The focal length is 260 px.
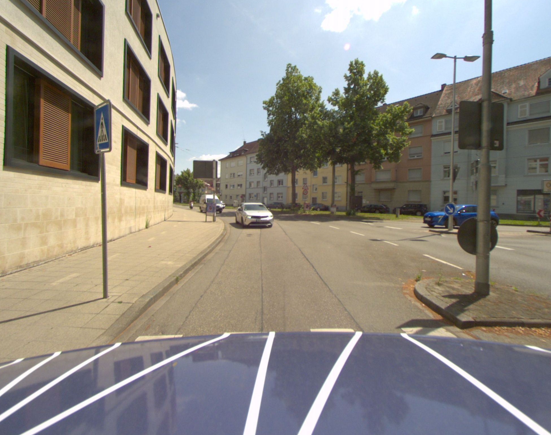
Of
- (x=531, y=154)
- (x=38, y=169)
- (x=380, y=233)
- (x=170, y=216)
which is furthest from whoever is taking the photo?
(x=531, y=154)

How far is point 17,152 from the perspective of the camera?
17.0 ft

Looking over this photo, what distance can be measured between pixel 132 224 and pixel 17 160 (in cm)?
499

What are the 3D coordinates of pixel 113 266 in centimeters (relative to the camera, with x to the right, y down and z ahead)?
(-370, 111, 589)

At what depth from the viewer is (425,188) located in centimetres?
3571

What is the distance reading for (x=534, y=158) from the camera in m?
31.6

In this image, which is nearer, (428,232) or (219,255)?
(219,255)

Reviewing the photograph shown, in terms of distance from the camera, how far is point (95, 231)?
7289mm

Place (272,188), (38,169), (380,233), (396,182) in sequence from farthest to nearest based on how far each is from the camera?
1. (272,188)
2. (396,182)
3. (380,233)
4. (38,169)

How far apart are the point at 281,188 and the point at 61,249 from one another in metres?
52.0

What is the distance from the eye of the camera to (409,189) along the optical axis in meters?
37.4

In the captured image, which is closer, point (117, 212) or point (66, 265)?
point (66, 265)

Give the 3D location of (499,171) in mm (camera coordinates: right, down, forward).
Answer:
(25532, -5328, 29314)

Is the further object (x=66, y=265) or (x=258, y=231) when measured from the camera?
(x=258, y=231)

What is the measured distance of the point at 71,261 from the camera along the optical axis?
6180 mm

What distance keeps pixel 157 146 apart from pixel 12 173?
923 centimetres

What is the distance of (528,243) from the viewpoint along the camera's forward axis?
9996 millimetres

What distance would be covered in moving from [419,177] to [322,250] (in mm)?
34515

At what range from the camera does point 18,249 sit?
4.75 metres

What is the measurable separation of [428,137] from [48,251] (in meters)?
41.1

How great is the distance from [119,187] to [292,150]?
69.5ft

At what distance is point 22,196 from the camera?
4.76m

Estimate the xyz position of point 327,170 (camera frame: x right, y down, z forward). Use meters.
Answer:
(9.62, -8.88, 47.55)
